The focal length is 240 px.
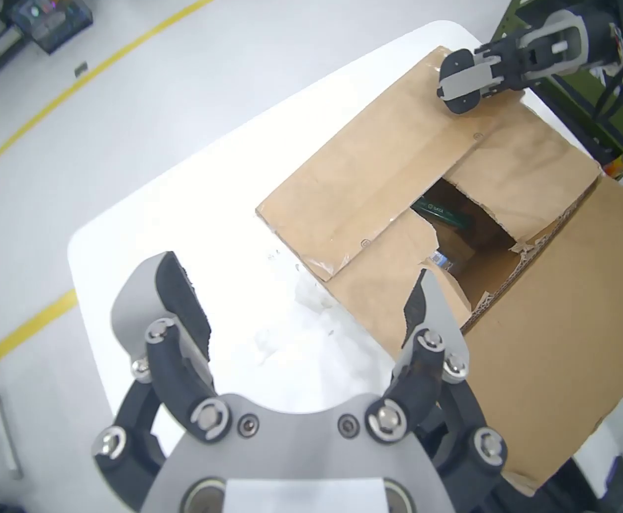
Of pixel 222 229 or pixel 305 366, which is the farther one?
pixel 222 229

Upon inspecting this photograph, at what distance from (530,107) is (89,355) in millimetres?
1810

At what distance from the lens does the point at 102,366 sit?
41.6 centimetres

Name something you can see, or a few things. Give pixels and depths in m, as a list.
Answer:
- box [363, 174]: 0.256 m

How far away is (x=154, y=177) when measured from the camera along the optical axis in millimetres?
1216

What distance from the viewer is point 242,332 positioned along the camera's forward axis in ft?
1.321

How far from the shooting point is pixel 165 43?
55.92 inches

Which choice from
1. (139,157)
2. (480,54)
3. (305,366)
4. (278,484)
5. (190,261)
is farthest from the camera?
(139,157)

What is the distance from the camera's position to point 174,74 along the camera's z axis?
1352 millimetres

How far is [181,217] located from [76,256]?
265 millimetres

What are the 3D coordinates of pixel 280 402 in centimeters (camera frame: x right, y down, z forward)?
(-5.1, 23.7, 37.4)

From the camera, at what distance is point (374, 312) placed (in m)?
0.230

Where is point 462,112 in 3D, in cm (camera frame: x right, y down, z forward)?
(15.9, -15.2, 24.6)

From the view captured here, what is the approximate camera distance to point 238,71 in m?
1.308

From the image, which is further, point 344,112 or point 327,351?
point 344,112

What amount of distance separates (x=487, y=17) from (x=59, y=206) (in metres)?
2.710

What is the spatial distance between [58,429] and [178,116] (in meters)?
1.759

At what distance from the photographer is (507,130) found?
24.5cm
